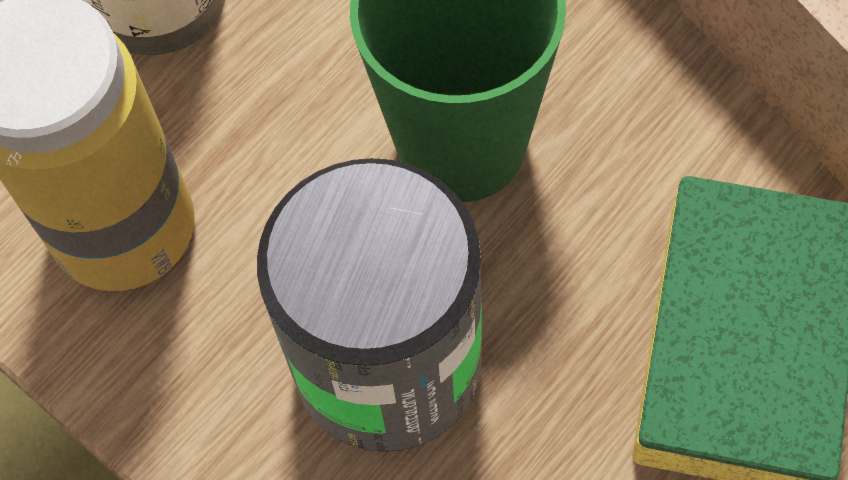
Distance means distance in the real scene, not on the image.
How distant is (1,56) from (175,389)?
0.157 meters

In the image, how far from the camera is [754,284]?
549mm

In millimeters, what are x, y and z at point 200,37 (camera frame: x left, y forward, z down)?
(99, 638, -89)

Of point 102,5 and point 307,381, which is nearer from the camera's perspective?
point 307,381

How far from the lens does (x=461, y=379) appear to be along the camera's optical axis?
522 millimetres

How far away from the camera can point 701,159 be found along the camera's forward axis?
60.5 cm

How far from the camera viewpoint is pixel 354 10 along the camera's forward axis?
518 millimetres

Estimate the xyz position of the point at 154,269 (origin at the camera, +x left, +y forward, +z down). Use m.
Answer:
(0.108, 0.578, 0.012)

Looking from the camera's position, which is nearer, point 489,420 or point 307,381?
point 307,381

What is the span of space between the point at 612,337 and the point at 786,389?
74 mm

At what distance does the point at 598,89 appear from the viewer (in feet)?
2.035

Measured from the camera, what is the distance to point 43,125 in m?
0.468

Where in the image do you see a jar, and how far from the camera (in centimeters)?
[87, 147], 48.5 centimeters

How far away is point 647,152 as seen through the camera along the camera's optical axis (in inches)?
23.90

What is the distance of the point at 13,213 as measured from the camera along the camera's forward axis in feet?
1.991

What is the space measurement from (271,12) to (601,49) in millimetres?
147

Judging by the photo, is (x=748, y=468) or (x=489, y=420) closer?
(x=748, y=468)

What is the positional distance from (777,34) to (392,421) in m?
0.218
